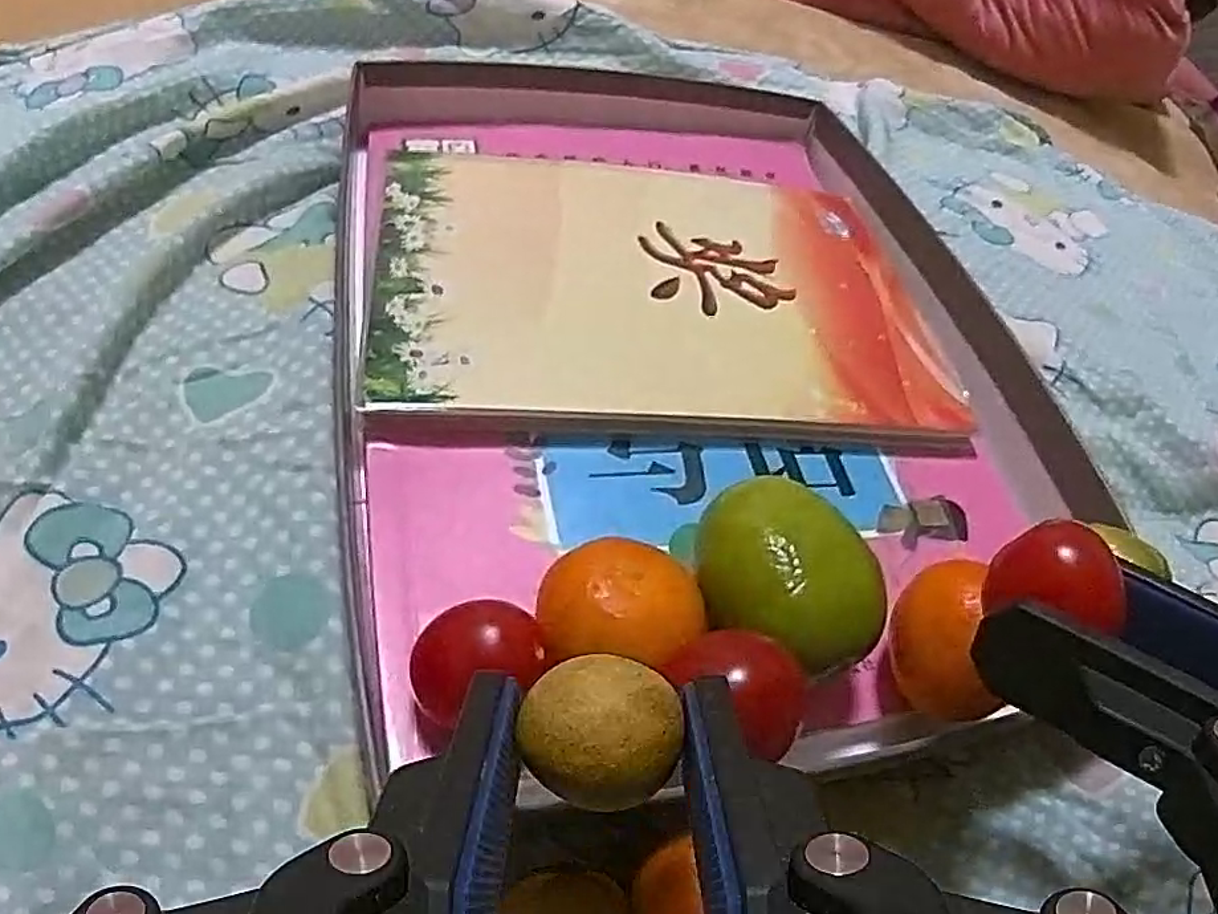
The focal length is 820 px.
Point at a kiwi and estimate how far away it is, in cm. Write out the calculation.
Position in the image: (602, 728)
Opposite edges: (600, 654), (600, 811)
Size in the image = 811 - 654 = 157 px
True size ≈ 2.2 cm
Depth = focal length × true size / size in the image = 820 × 2.2 / 157 = 11.5 cm
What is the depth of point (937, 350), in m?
0.286
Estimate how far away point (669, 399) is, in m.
0.239
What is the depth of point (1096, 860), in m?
0.182
